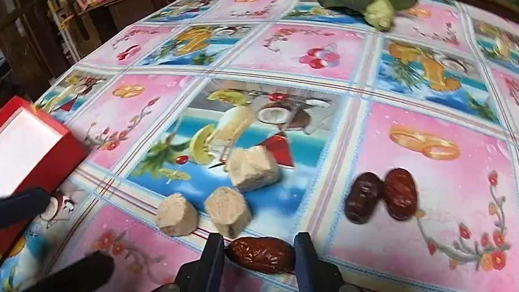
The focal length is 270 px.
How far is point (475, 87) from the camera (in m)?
0.187
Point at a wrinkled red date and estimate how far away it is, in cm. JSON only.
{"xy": [268, 255], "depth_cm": 11.2}
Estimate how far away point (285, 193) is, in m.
0.148
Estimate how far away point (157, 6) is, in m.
1.174
